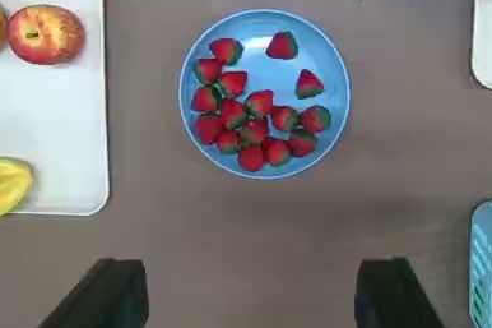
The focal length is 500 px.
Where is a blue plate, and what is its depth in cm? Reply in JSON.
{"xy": [253, 27], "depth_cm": 57.4}
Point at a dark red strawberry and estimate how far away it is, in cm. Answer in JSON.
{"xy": [310, 87], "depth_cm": 57.6}
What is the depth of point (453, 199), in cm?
61.3
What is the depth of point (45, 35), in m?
0.530
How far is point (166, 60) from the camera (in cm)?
59.1
